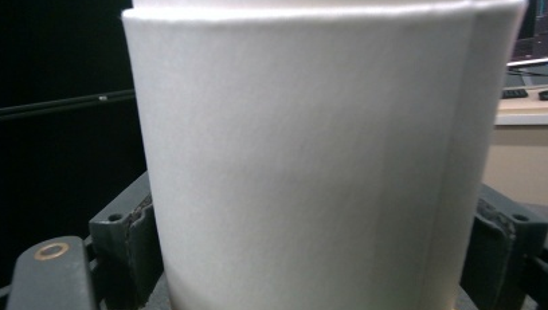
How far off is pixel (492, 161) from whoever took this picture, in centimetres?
127.4 centimetres

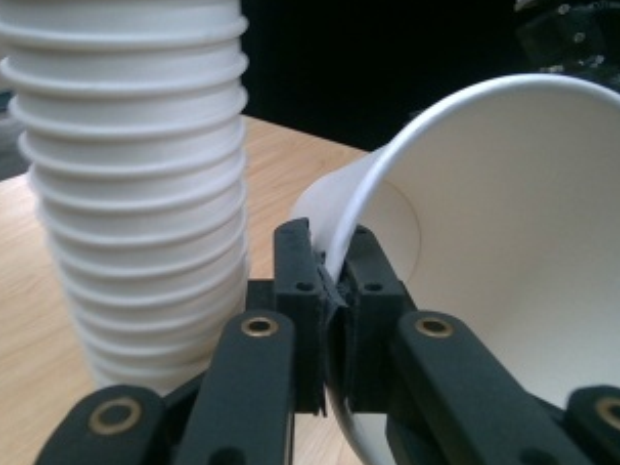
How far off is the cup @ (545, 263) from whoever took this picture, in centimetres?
17.4 centimetres

